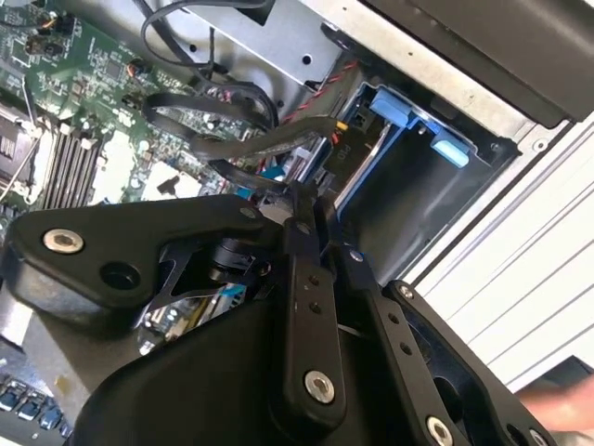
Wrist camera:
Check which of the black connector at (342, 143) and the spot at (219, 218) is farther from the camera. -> black connector at (342, 143)
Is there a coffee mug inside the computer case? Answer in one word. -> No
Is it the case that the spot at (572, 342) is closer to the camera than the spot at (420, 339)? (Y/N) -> N
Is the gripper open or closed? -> The gripper looks closed, with its two black fingers close together.
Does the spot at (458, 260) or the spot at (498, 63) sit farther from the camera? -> spot at (458, 260)
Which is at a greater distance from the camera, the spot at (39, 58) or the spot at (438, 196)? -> spot at (39, 58)
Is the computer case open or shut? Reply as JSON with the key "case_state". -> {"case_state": "open"}
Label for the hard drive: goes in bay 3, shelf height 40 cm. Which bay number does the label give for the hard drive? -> The label says the hard drive goes in bay 3.
